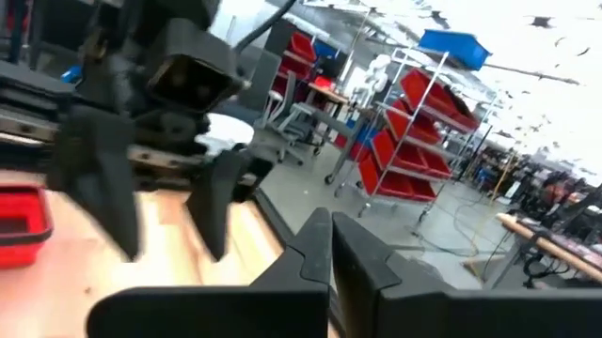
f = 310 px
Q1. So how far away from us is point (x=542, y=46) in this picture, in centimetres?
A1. 360.1 cm.

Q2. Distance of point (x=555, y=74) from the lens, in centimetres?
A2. 407.3 cm.

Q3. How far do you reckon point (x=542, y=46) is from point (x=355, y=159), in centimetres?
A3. 262.5 cm.

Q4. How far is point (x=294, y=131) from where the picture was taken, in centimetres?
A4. 388.7 cm.

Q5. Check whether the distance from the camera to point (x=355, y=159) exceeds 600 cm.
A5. No.

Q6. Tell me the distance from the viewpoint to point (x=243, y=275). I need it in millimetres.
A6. 493 mm.

